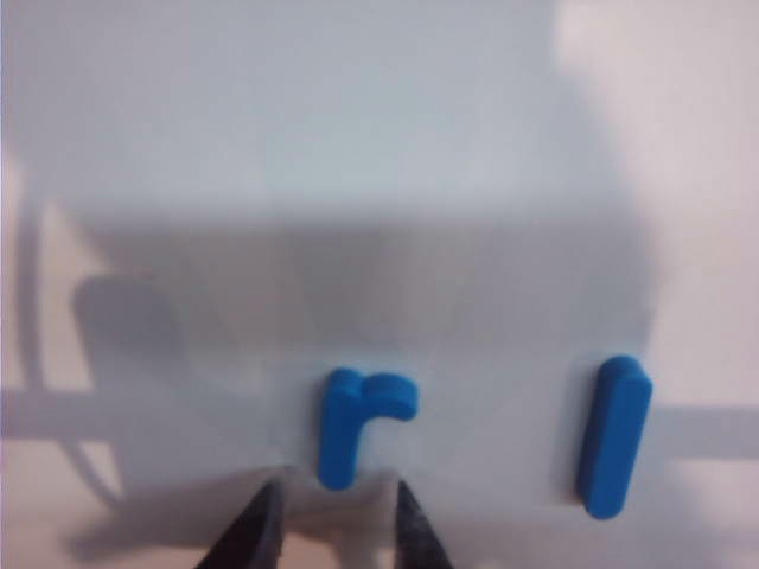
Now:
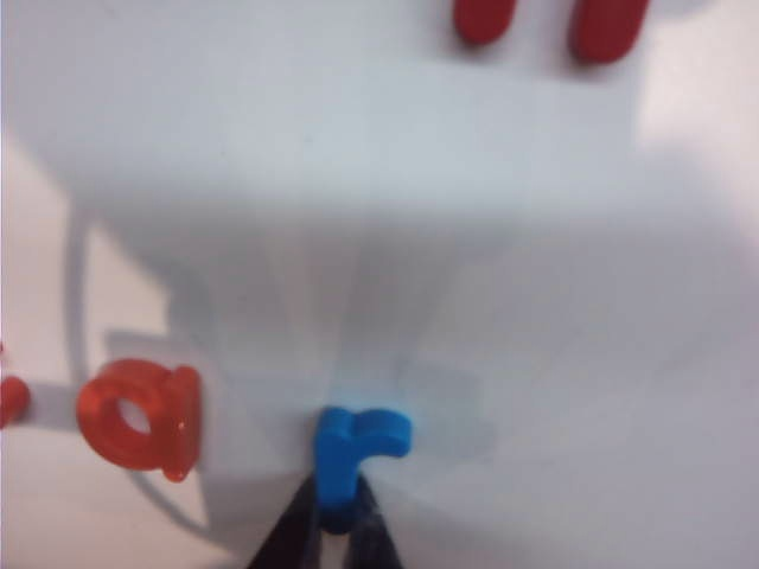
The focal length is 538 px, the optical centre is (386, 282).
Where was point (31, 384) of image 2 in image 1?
out of view
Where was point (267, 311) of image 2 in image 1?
out of view
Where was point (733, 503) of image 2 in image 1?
out of view
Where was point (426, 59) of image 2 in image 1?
out of view
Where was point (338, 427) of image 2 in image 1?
moved
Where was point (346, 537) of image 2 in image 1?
on the gripper
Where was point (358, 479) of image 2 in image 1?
on the gripper
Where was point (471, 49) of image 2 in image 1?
out of view
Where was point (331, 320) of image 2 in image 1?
out of view
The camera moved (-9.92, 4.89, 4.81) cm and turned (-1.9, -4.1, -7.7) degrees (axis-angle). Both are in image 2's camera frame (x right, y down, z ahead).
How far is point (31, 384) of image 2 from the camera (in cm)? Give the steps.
In image 1: out of view, so can't triangulate
Depth by eye ≈ 10.0 cm
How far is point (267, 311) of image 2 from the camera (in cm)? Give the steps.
In image 1: out of view, so can't triangulate
Depth by eye ≈ 8.6 cm
